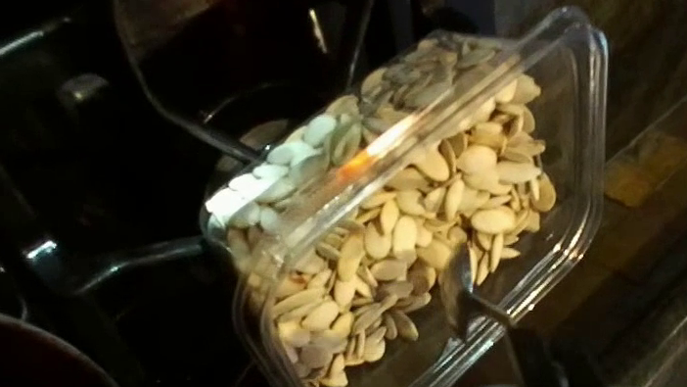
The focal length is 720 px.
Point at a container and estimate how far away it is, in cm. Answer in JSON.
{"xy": [347, 191], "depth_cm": 25.8}
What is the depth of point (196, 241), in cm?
28.2
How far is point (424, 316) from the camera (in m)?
0.330
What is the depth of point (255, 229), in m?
0.257
